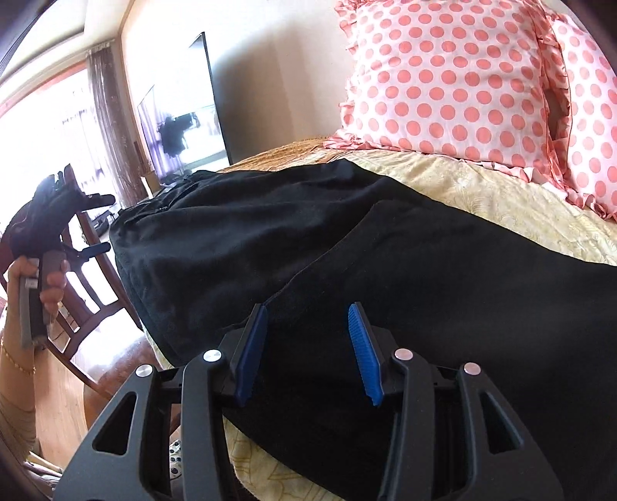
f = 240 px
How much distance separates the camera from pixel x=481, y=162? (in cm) 29.2 cm
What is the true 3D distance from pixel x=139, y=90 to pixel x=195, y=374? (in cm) 204.9 cm
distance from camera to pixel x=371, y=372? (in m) 0.072 m
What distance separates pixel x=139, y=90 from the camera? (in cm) 112.7 cm
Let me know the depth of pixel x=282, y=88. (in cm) 67.8 cm
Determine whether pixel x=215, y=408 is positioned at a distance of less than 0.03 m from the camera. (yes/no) no
